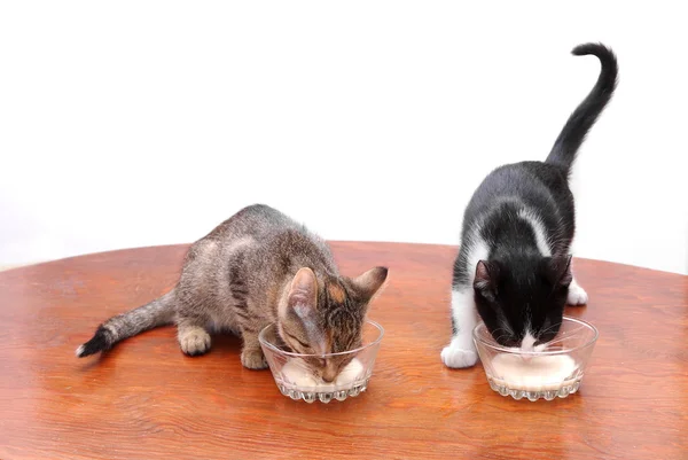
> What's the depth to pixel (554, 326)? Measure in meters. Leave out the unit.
1.06
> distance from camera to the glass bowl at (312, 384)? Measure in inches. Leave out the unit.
40
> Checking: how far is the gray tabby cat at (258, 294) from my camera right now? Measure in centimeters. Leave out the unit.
113
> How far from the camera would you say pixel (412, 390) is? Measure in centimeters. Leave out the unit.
104
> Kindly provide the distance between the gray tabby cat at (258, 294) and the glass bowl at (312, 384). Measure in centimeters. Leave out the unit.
15
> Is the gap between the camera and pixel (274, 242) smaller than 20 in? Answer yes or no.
No.
